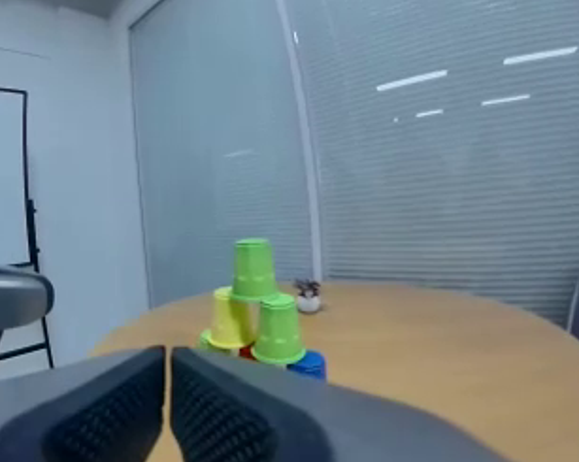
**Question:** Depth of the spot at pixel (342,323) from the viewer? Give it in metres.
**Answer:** In this image, the depth of the spot at pixel (342,323) is roughly 0.692 m.

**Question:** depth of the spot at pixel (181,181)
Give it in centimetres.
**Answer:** The estimated depth of the spot at pixel (181,181) from the camera is 140.6 cm.

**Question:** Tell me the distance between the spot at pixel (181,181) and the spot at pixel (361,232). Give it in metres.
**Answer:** The direct distance between the spot at pixel (181,181) and the spot at pixel (361,232) works out to 0.912 m.

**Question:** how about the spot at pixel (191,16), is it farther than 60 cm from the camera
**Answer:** yes

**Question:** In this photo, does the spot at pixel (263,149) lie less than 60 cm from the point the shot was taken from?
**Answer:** no

